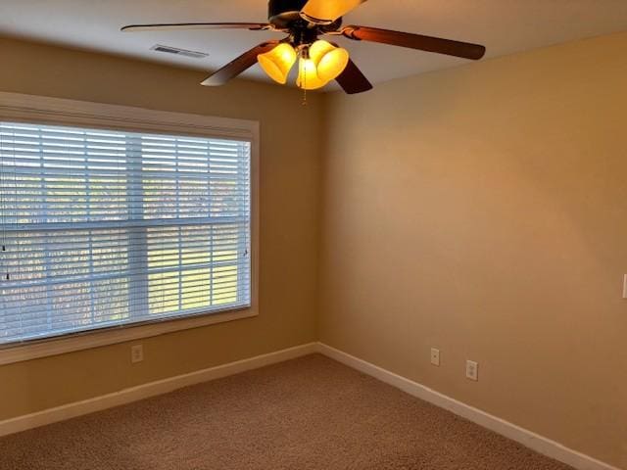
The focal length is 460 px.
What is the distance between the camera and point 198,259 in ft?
11.1

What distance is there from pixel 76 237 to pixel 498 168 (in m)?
2.58

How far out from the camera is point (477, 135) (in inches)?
112

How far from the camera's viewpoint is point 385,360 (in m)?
3.54

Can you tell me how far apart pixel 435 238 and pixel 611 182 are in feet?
3.58

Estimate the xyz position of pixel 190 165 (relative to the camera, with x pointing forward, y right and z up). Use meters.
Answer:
(3.25, -0.87, 0.49)

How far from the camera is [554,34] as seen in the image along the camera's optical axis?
2.29 m

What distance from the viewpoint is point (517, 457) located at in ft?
8.37

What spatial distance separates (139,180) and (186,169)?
34cm

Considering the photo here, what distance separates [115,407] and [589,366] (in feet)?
9.35

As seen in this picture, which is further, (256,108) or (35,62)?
(256,108)

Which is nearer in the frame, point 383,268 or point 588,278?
point 588,278

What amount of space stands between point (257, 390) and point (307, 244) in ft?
4.14

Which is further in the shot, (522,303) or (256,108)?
(256,108)

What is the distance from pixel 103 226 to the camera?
9.60 feet

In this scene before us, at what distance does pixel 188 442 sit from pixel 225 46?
2.27 m

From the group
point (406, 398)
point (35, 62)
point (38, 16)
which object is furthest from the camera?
point (406, 398)

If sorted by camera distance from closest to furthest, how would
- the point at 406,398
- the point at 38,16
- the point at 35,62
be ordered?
the point at 38,16 < the point at 35,62 < the point at 406,398

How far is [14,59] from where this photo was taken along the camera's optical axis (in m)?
2.56

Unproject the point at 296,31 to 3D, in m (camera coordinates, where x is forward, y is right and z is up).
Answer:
(1.69, -0.06, 0.74)

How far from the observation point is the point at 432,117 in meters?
3.08

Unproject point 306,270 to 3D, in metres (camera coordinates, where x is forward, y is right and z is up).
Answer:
(3.98, -0.06, -0.31)

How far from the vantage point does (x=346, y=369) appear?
12.3 ft
